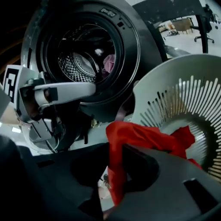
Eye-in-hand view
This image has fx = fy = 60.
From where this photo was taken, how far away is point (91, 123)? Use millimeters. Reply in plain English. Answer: From the lens, point (91, 123) is about 812 mm away.
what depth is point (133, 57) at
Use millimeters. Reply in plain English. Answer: The range from the camera to point (133, 57) is 209 mm.
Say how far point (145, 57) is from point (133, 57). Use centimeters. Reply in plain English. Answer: Point (133, 57) lies at a distance from point (145, 57) of about 4.9 cm.
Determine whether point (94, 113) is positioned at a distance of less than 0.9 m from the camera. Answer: Yes.
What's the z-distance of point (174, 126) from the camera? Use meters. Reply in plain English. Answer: Looking through the camera, point (174, 126) is about 0.230 m away.
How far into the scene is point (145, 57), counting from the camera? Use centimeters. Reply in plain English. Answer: In camera coordinates, point (145, 57) has a depth of 19.9 cm.
